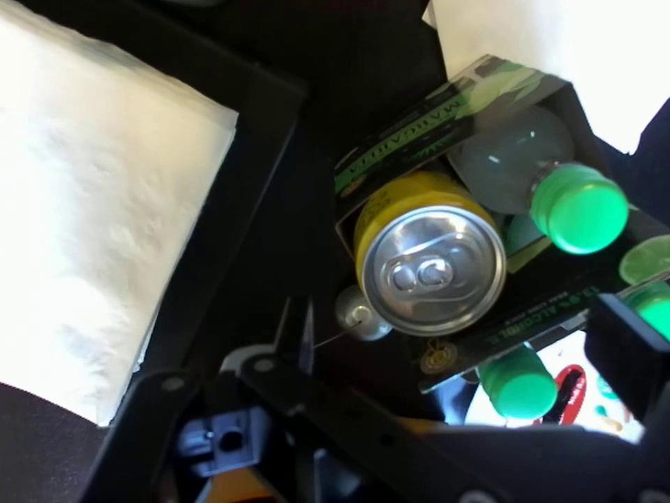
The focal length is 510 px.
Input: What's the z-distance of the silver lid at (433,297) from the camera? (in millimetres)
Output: Maybe 199 mm.
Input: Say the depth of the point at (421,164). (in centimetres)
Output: Around 21.2 cm.
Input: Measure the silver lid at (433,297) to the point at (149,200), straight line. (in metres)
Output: About 0.133 m.
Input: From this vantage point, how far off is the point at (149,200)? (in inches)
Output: It's about 9.2 in away.
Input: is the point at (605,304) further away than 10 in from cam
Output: no
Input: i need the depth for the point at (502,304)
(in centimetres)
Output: It's roughly 20.9 cm from the lens.
